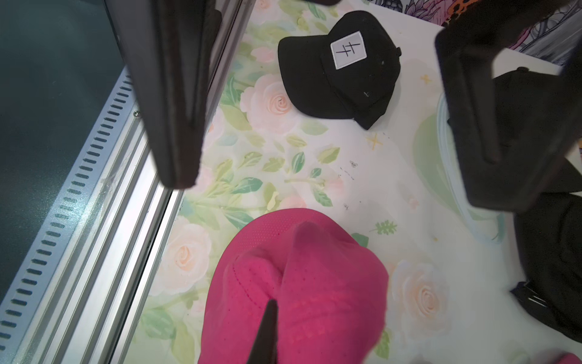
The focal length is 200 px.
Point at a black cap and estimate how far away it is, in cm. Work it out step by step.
Location: (343, 65)
Opposite edges: (289, 98), (400, 54)
Apparent size = √((400 - 289)² + (98 - 54)²) = 119 px
Physical size ≈ 19.8 cm
Depth = focal length × physical size / apparent size = 200 × 19.8 / 119 = 33.3 cm
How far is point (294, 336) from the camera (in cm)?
6.5
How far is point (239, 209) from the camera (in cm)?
29.8
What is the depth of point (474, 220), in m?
0.340
